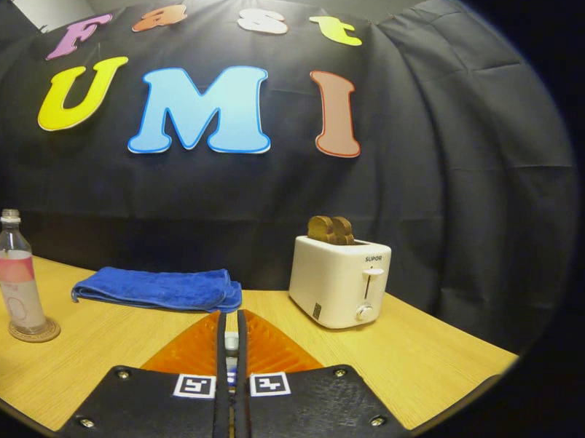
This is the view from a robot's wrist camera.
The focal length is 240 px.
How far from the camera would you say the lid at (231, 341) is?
Around 9.8 centimetres.
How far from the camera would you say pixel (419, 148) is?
Around 64.1 centimetres.
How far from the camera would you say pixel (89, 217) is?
Around 42.4 centimetres.
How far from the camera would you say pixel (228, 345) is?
Around 9.5 centimetres.
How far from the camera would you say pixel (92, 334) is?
Around 20.8 centimetres.
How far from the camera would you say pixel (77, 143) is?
Around 38.9 centimetres.
